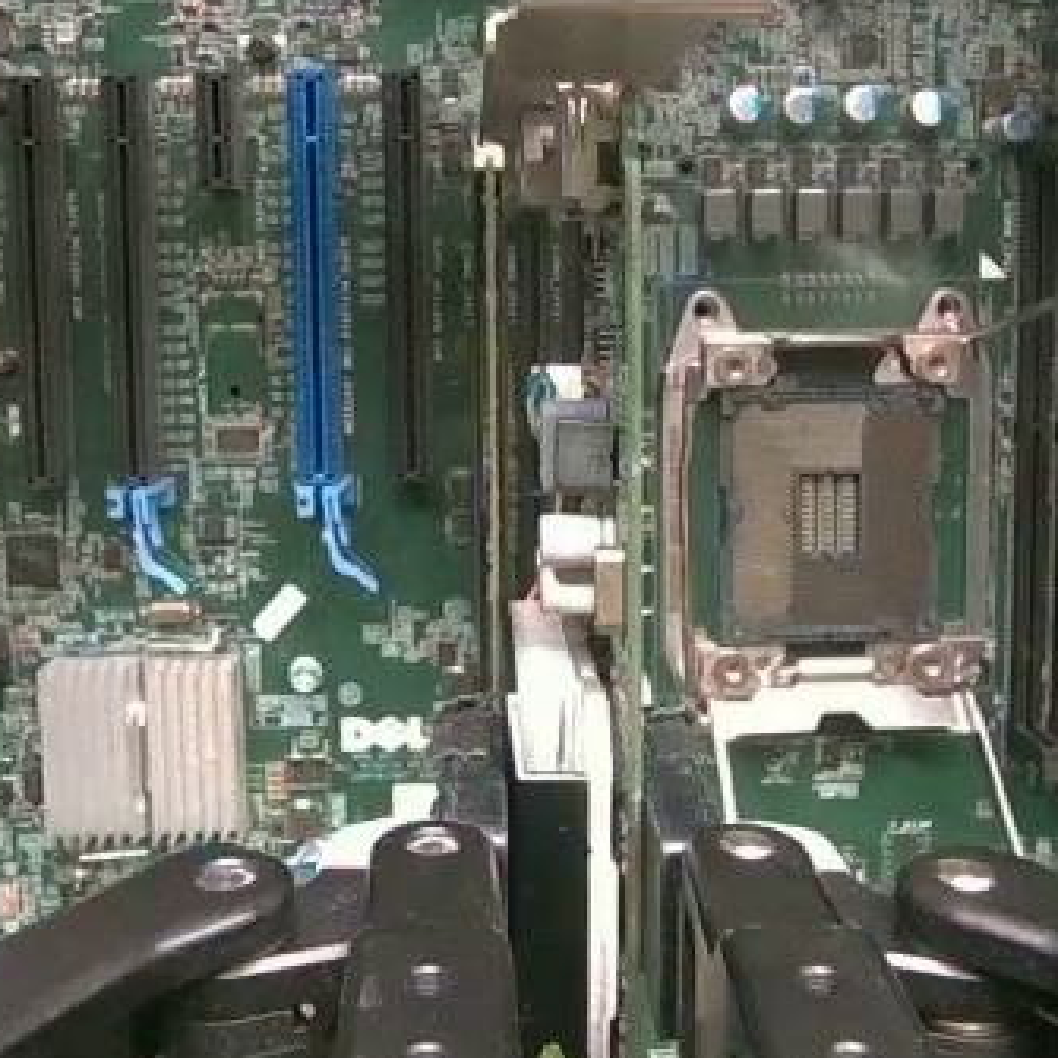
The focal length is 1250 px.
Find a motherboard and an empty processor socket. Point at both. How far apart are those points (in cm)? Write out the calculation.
Motherboard: pixel (197, 405), depth ~ 28.1 cm
Empty processor socket: pixel (825, 497), depth ~ 28.6 cm
Offset in the image plane ~ 14.5 cm
Depth offset = 28.6 - 28.1 = 0.5 cm
Distance = sqrt(offset in the image plane**2 + depth offset**2) = sqrt(14.5**2 + 0.5**2) = 14.5 cm
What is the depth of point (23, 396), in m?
0.271
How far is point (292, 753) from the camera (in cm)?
28.7
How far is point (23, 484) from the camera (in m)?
0.281
